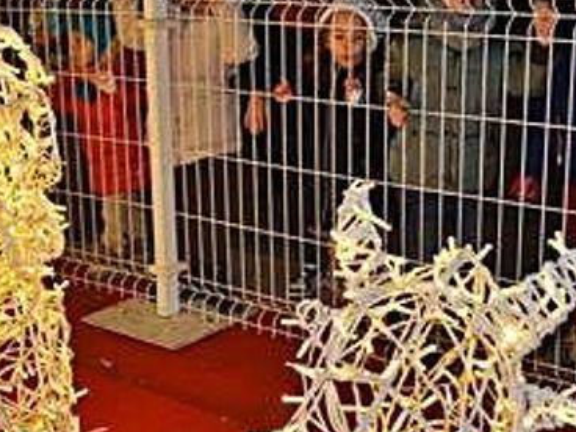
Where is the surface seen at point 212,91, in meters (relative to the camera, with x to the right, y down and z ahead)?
(-0.22, -0.36, 3.70)

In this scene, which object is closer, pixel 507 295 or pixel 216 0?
pixel 507 295

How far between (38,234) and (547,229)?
162cm

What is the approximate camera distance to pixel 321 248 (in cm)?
372

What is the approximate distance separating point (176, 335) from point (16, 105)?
1.67 metres

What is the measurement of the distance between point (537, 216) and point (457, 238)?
22 cm

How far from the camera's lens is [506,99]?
10.4 ft

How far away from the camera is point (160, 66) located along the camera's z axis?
3.63 m

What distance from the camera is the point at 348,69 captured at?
3445 millimetres

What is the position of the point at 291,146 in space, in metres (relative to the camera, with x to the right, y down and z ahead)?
(0.01, -0.20, 3.66)

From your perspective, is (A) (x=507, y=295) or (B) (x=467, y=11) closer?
(A) (x=507, y=295)

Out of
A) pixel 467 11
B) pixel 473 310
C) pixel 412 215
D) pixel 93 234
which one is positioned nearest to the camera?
pixel 473 310

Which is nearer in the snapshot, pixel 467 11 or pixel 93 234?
pixel 467 11

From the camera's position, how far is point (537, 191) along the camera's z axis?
3.29 meters

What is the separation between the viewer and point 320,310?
1.61 metres

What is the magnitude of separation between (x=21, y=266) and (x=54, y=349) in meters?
0.19

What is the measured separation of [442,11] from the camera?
123 inches

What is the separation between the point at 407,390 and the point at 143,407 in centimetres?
69

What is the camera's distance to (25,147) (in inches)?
85.4

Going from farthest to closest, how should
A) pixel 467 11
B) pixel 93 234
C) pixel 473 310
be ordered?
pixel 93 234 > pixel 467 11 > pixel 473 310

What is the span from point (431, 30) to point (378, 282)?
5.80 feet

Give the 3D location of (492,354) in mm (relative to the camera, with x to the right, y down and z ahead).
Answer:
(230, 156, 1456)

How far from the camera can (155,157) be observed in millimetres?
3725
